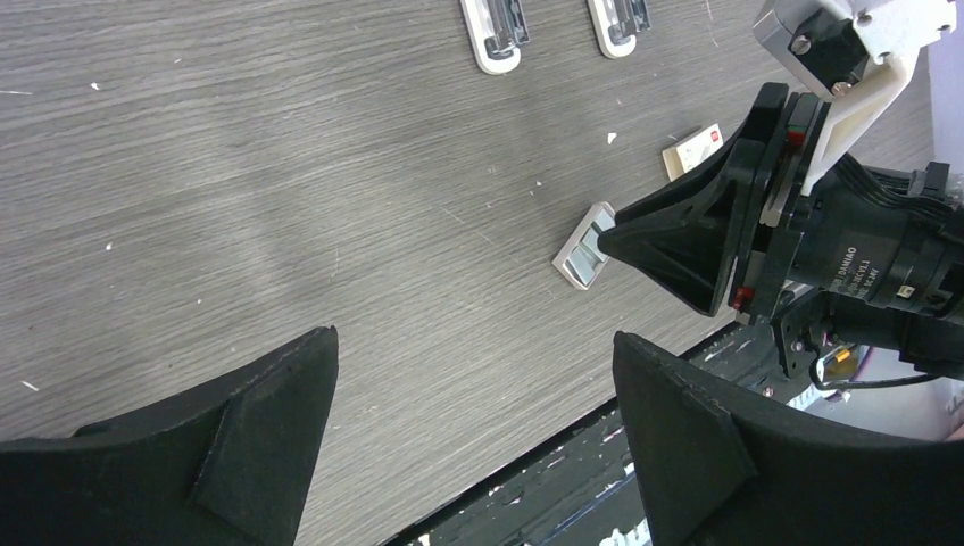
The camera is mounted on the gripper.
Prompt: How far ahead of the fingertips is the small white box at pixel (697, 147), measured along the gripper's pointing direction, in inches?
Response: 9.6

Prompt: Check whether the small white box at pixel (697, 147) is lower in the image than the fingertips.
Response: no

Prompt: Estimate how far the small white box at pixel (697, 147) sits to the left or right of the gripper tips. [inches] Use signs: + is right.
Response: +6.8

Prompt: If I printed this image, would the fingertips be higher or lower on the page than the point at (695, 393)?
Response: higher

